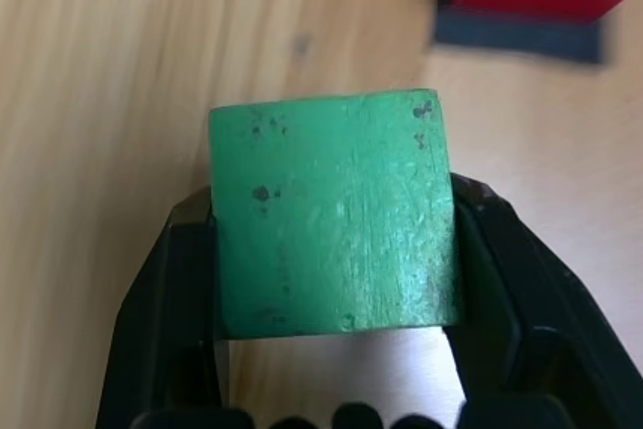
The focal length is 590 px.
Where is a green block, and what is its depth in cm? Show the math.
Position in the image: (333, 191)
Opposite edges: (215, 223), (452, 205)
Span in the image = sqrt((452 - 215)**2 + (223 - 205)**2) = 238 px
Actual span ~ 4.0 cm
Depth = focal length * actual span / span in the image = 590 * 4.0 / 238 = 9.9 cm
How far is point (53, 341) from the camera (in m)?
0.151
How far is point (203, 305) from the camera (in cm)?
8.6
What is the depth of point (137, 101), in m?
0.163
